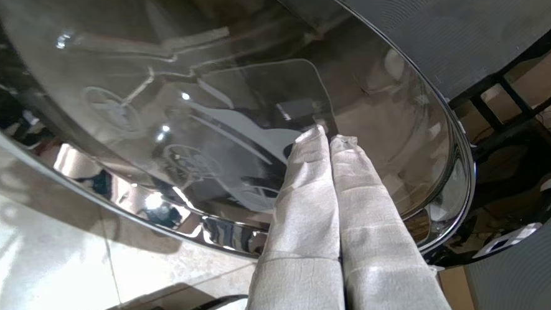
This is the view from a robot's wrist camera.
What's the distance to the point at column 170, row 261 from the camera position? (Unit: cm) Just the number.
90.7
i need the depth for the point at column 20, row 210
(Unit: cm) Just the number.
78.1
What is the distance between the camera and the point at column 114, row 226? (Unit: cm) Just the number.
86.3
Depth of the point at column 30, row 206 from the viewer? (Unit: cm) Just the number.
79.2
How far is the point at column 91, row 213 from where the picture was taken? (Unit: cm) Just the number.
84.5
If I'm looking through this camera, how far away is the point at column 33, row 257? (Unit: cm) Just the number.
77.0
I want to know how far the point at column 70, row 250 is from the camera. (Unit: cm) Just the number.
80.7
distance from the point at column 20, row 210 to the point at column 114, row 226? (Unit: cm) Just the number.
17.0
